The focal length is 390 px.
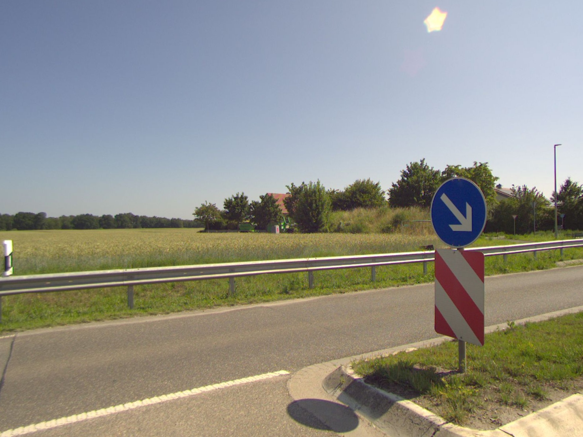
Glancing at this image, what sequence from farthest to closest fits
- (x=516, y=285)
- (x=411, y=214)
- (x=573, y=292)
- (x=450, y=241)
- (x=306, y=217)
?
(x=306, y=217) → (x=411, y=214) → (x=516, y=285) → (x=573, y=292) → (x=450, y=241)

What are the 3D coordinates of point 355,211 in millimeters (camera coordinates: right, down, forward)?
(8506, -868, 51397)

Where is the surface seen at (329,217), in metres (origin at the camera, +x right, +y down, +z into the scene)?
(5.31, -0.18, 55.05)

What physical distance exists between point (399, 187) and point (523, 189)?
22.4 meters

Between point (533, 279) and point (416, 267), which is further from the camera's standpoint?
point (416, 267)

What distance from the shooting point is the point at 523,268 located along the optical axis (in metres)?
11.2

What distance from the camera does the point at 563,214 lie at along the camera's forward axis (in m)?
57.3

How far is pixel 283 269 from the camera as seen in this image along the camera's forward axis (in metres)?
10.7

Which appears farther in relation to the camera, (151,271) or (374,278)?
(151,271)

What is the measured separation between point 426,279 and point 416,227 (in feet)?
93.7

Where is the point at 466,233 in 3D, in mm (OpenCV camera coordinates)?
(1475, 121, 3267)

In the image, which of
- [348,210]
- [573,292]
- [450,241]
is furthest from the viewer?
[348,210]

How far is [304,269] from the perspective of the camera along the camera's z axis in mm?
9316

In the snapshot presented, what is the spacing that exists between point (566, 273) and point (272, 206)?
66.0 m

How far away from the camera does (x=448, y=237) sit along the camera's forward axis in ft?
11.6

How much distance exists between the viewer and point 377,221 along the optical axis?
44088 millimetres

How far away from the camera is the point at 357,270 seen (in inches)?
399

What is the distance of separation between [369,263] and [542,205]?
60136mm

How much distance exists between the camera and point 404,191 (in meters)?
53.9

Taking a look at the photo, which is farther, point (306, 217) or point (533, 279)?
point (306, 217)

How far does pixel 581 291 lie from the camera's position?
670cm

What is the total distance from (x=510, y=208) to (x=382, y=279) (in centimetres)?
6329

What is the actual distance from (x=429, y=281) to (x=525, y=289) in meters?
1.84
